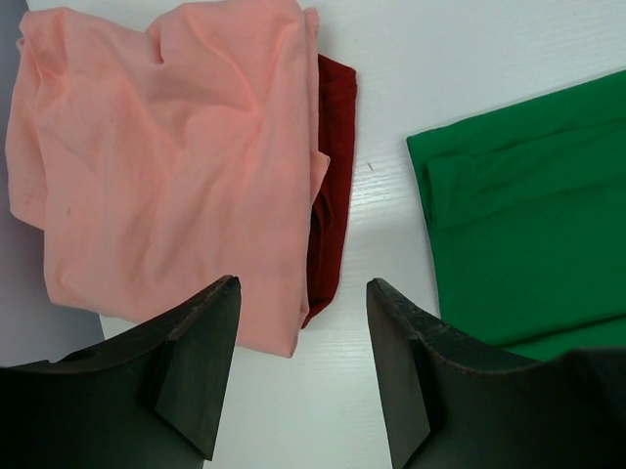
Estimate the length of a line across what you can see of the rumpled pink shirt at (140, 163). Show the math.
True size: about 27.8 cm
Edges: (6, 150), (350, 184)
Size in pixels = sqrt((350 - 6)^2 + (184 - 150)^2) = 346 px
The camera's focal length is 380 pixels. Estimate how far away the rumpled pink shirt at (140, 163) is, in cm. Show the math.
Depth = focal length * true size / size in pixels = 380 * 27.8 / 346 = 30.5 cm
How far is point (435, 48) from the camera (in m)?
0.27
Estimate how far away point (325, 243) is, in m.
0.29
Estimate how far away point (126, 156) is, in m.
0.28
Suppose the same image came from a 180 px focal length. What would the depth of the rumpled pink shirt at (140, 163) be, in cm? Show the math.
Depth = focal length * true size / size in pixels = 180 * 27.8 / 346 = 14.5 cm
